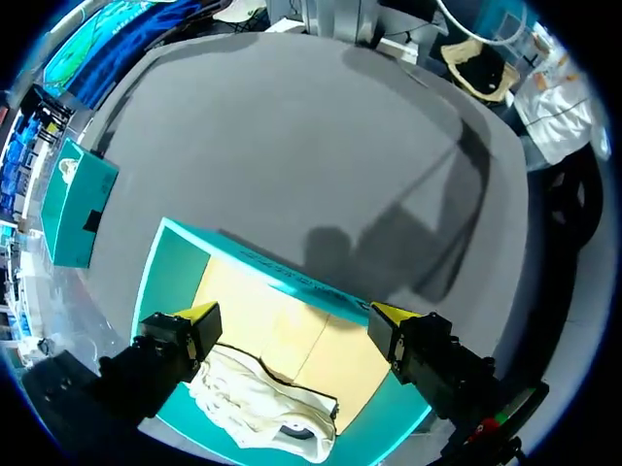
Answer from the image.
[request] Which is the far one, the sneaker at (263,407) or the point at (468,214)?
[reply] the point at (468,214)
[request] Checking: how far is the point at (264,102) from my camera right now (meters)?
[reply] 0.361 meters
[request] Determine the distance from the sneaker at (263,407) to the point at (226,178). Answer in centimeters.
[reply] 36.8 centimeters
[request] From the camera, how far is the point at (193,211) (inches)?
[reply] 13.1 inches
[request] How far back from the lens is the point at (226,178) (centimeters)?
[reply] 33.8 centimeters
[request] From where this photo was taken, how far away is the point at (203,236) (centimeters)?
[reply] 20.8 centimeters
